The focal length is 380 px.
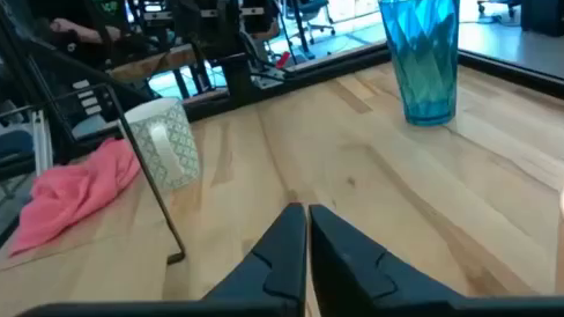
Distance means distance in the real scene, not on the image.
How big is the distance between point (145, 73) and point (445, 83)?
1.441m

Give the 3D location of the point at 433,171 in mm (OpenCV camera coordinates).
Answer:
(158, 14, 390)

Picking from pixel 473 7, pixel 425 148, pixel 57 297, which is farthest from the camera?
pixel 473 7

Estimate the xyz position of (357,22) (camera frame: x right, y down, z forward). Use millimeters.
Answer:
(917, -1645, 4540)

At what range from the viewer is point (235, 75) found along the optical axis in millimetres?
719

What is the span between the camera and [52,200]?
0.521 m

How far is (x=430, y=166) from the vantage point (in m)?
0.401

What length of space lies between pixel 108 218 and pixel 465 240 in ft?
1.356

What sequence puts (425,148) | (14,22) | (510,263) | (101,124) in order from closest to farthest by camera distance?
(510,263) → (425,148) → (14,22) → (101,124)

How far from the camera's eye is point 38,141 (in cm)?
66.4

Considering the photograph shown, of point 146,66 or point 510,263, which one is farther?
point 146,66

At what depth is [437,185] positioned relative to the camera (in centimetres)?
37.0

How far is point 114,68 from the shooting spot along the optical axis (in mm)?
1650

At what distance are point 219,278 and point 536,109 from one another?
1.351 feet

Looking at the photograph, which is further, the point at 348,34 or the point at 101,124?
the point at 348,34

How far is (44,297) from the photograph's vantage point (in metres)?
0.308

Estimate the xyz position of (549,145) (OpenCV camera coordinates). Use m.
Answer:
(0.271, -0.013, 0.378)

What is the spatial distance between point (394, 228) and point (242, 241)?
146mm

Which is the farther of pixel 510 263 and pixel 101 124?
pixel 101 124

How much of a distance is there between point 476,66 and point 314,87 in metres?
0.281

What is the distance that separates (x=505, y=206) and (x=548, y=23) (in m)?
3.685

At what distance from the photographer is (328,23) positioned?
4519mm

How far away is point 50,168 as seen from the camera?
2.142 ft
